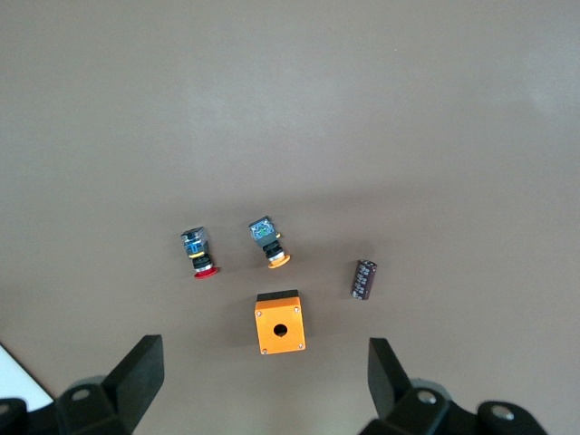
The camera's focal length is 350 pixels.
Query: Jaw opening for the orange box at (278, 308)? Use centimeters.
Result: 7.1 cm
